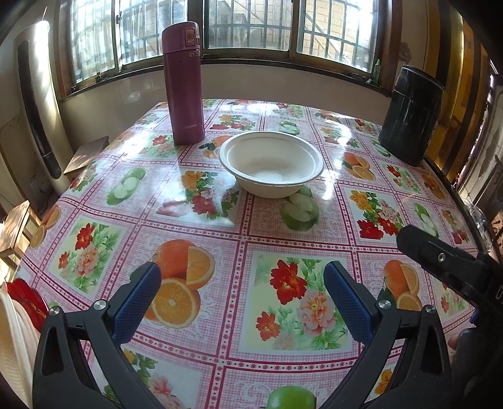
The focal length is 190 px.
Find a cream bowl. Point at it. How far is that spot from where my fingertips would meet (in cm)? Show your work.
Where the fingertips would meet: at (241, 257), depth ≈ 13.1 cm
Cream bowl: at (271, 165), depth ≈ 27.8 cm
Forward = object depth − fingertip depth = 27.8 − 13.1 = 14.7 cm
Right of the fingertips ≈ 4.4 cm
Down from the fingertips ≈ -9.5 cm
Total distance = √(forward² + right² + down²) = √(14.7² + 4.4² + (-9.5)²) = 18.0 cm
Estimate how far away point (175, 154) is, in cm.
31.3
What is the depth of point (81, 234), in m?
0.19
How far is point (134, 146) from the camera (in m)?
0.33
